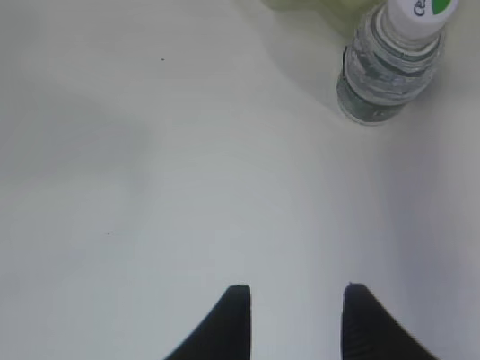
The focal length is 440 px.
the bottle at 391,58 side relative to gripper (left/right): right
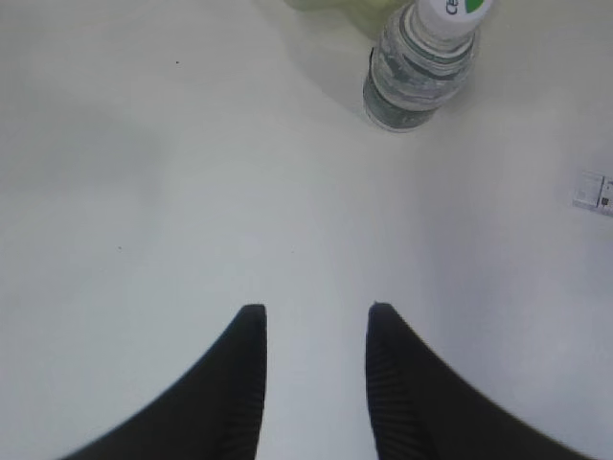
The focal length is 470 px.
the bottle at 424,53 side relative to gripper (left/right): right
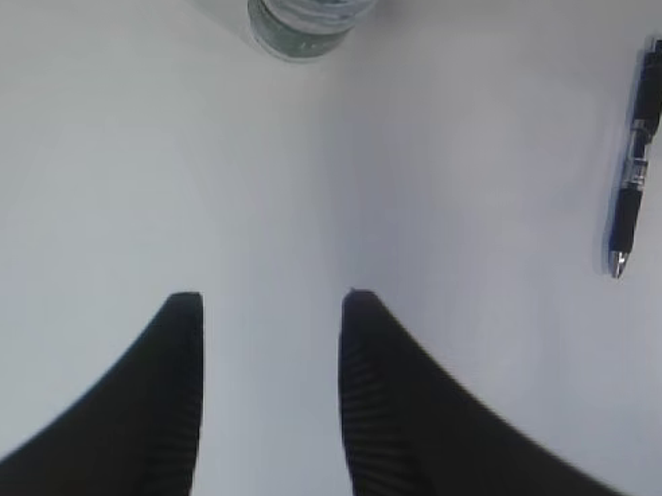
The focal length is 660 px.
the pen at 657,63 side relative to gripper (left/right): right
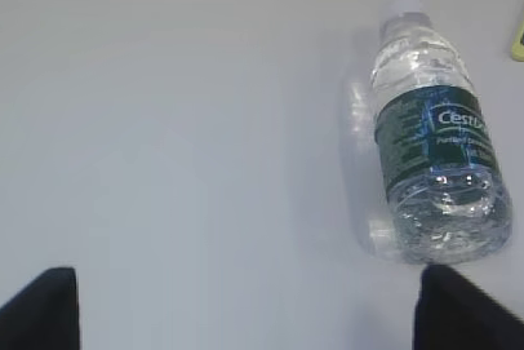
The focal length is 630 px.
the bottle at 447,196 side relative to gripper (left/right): right
